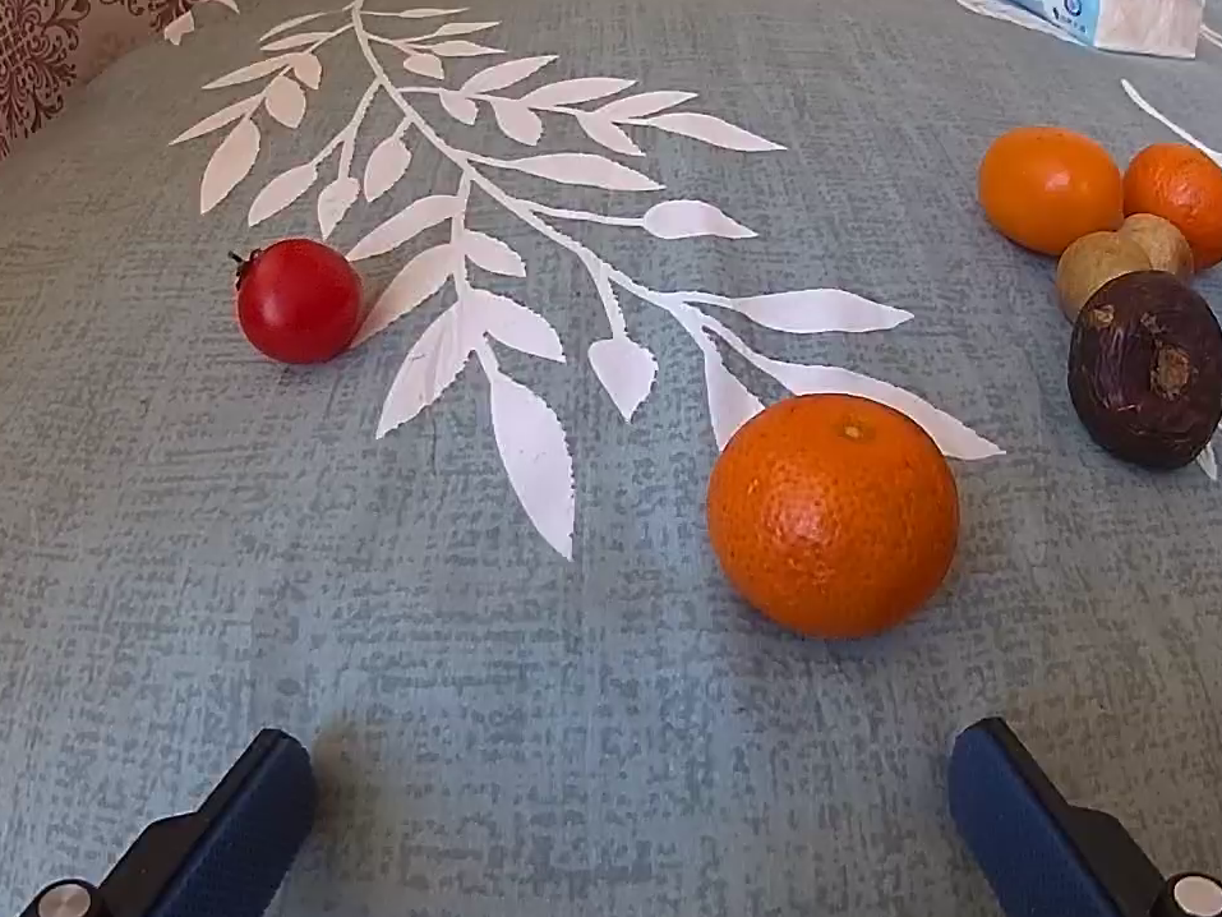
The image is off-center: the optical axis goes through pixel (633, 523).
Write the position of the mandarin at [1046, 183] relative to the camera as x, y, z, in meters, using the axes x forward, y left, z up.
0.163, -0.103, 0.081
